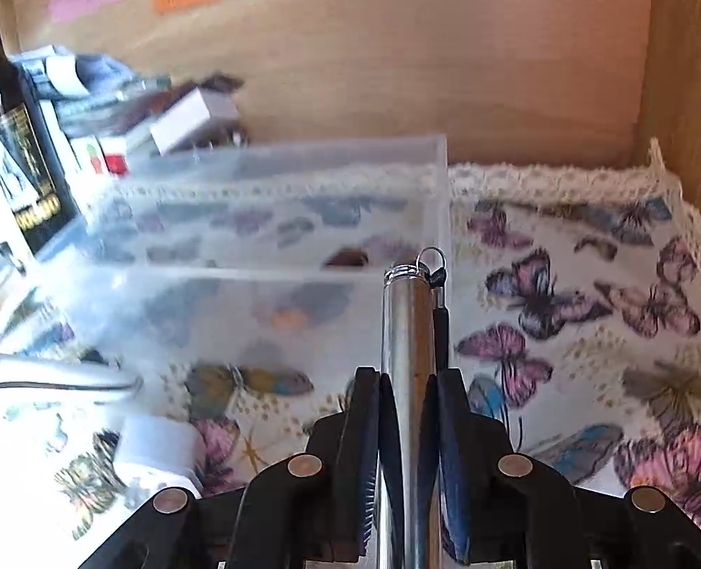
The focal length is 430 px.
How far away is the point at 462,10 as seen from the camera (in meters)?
0.342

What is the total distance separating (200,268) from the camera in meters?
0.328

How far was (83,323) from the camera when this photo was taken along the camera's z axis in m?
0.290

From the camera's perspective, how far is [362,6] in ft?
1.178

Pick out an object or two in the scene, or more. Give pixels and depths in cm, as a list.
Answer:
- bin (274, 248): 33.8 cm
- silver metal cylinder (409, 410): 10.5 cm

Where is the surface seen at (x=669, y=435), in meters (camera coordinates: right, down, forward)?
(0.142, 0.070, 0.149)

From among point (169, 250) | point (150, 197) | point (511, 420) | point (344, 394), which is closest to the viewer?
point (511, 420)

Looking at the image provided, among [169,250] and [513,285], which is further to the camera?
[169,250]

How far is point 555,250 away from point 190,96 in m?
0.359

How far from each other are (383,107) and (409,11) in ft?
0.344

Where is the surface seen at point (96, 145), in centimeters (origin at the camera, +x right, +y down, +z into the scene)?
(-26.7, -14.0, 37.8)

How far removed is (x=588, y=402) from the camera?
0.599 ft

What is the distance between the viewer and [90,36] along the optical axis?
0.410 metres

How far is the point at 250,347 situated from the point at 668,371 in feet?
0.793

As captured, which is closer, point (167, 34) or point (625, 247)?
point (625, 247)

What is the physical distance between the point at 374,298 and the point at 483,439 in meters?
0.198

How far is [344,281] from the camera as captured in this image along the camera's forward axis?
0.294 m

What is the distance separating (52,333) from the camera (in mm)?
286
